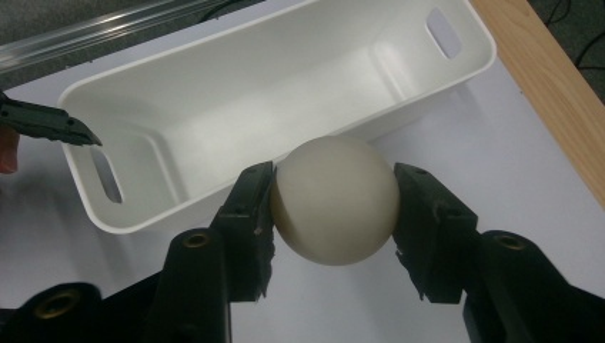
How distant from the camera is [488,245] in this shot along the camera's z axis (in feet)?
0.222

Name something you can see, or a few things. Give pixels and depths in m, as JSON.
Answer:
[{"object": "cream ball", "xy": [336, 199], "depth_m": 0.089}]

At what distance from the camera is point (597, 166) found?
318 mm

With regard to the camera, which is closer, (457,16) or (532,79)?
(457,16)

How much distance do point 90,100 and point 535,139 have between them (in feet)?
1.262

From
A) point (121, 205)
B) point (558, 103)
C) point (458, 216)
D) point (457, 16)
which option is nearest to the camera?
point (458, 216)

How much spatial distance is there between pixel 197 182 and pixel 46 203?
128 millimetres

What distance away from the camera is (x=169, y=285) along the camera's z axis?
0.058 metres

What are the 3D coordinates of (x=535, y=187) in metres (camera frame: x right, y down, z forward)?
(0.223, 0.016, 0.294)

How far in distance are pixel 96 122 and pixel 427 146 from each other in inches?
10.83

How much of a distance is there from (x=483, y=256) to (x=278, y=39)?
211mm

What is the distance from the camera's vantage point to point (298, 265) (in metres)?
0.263

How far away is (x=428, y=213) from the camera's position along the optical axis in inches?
3.05

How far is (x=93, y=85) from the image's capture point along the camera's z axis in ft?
0.630

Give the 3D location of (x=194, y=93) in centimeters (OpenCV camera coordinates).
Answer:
(-8.6, -6.2, 24.9)

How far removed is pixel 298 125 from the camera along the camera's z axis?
11.39 inches

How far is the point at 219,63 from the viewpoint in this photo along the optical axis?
0.746 feet

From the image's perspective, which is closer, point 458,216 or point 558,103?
point 458,216
